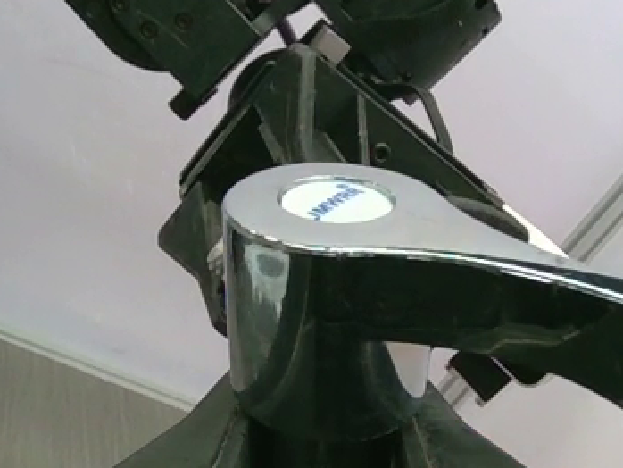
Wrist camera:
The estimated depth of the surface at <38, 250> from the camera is 74.4 cm.
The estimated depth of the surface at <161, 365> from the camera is 84.2 cm.
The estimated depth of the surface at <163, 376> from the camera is 84.9 cm.
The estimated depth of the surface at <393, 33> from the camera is 30.4 cm.
